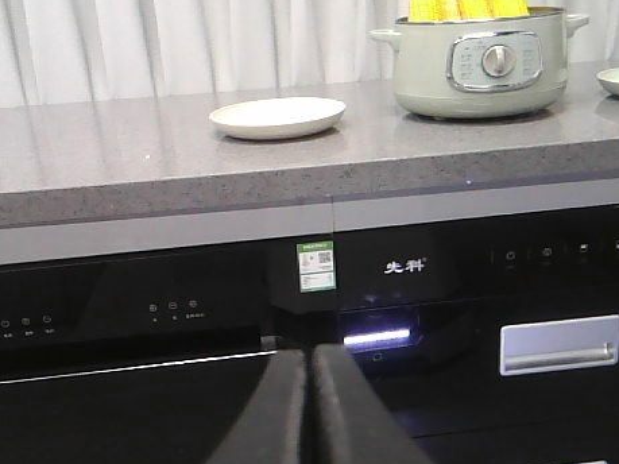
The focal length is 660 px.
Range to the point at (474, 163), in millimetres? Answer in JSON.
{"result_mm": 787}
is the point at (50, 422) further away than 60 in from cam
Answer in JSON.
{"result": false}
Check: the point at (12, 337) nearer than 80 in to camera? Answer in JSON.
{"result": true}
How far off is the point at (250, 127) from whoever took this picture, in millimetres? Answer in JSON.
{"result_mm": 880}
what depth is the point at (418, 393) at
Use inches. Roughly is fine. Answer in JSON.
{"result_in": 36}
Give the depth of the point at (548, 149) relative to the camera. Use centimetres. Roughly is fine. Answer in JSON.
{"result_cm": 79}
